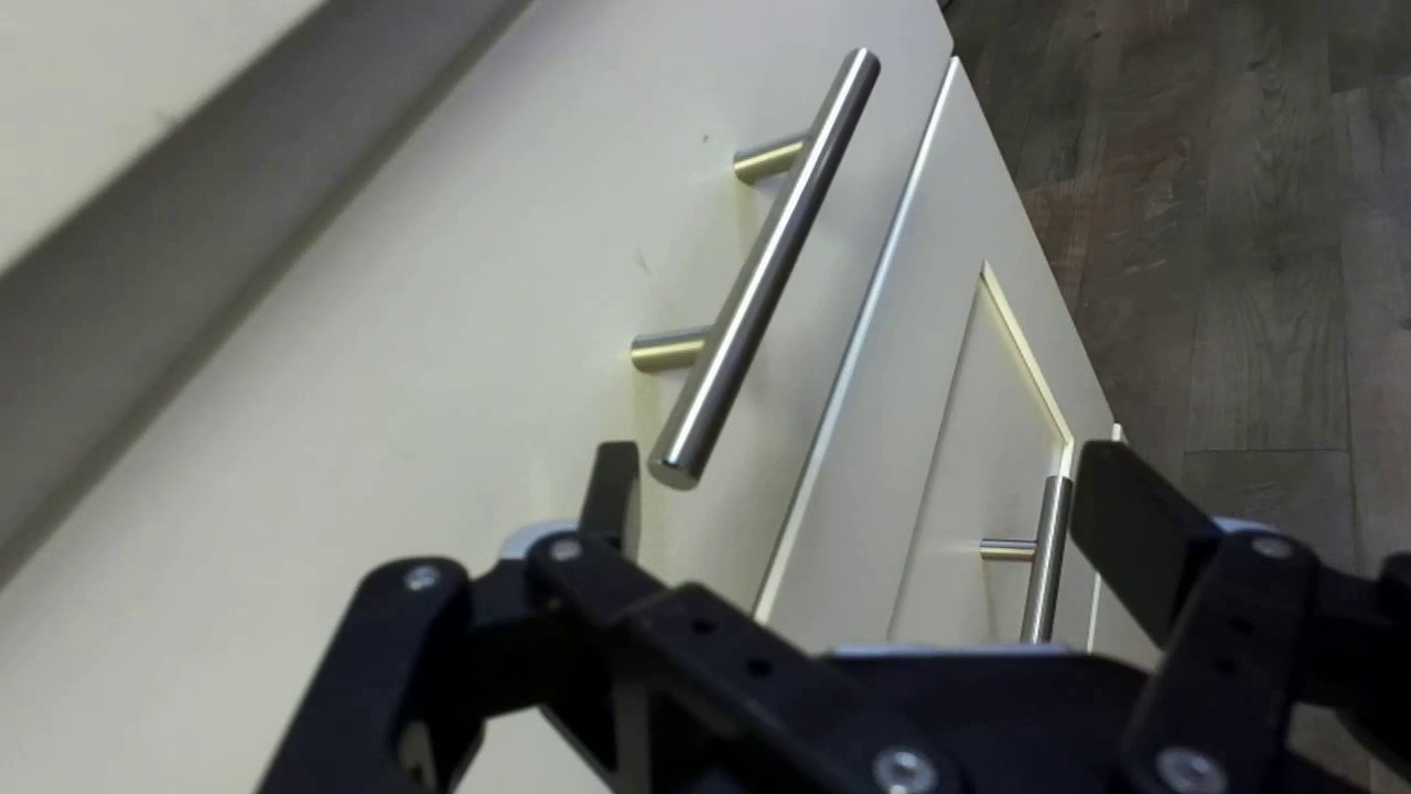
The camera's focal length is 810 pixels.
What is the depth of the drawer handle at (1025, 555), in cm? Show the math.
True span ≈ 3.5 cm
Endpoints: (980, 549), (1060, 561)
Span in the image = √((1060 − 980)² + (561 − 549)²) = 81 px
Depth = focal length × true span / span in the image = 810 × 3.5 / 81 = 35.0 cm
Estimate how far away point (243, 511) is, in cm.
13.3
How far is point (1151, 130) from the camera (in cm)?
131.4
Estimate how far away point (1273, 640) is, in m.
0.090
